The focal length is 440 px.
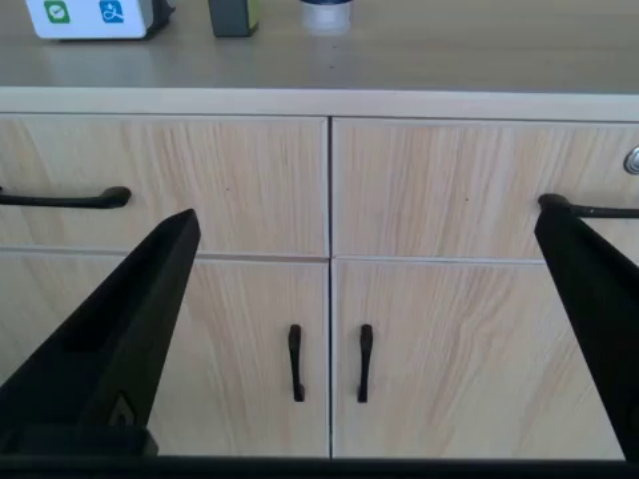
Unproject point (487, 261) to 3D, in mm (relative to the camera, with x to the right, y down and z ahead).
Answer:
(131, 17, 334)

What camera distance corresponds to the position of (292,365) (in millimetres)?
432

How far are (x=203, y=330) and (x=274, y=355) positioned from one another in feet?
0.252

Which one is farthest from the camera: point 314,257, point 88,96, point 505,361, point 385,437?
point 385,437

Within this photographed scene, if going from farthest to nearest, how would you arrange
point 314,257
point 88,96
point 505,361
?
point 505,361 → point 314,257 → point 88,96

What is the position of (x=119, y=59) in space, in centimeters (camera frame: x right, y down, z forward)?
(-13.9, -12.6, 30.7)

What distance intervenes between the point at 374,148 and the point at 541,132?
0.101 meters

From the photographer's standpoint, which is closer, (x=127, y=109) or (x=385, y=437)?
(x=127, y=109)

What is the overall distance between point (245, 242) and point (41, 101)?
15.3cm

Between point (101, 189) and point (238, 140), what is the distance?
10.7 cm

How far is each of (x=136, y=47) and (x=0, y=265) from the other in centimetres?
20.8

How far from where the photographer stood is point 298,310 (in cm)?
38.8

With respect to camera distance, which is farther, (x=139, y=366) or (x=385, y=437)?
(x=385, y=437)

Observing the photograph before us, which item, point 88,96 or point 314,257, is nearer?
point 88,96

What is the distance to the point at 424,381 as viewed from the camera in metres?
0.464

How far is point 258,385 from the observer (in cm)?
48.4

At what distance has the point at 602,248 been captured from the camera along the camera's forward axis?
3.90 inches

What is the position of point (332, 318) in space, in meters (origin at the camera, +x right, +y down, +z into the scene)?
(0.011, 0.072, 0.394)

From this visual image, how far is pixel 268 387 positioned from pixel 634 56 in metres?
0.453

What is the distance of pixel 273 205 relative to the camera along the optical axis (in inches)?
11.97

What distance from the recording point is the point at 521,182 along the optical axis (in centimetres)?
28.1

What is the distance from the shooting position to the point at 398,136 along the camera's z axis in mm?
264

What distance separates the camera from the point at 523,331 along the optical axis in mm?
402
